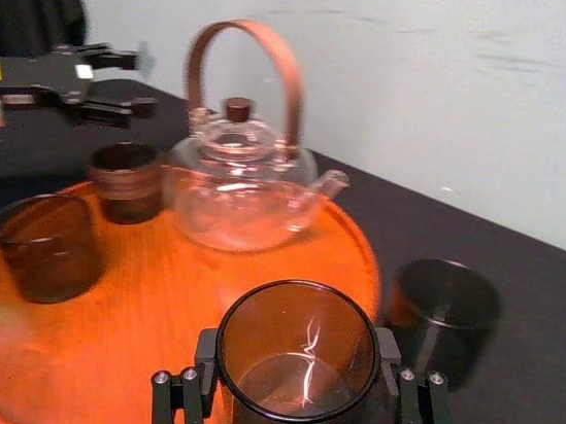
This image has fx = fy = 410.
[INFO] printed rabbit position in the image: Not found
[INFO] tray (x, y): (157, 308)
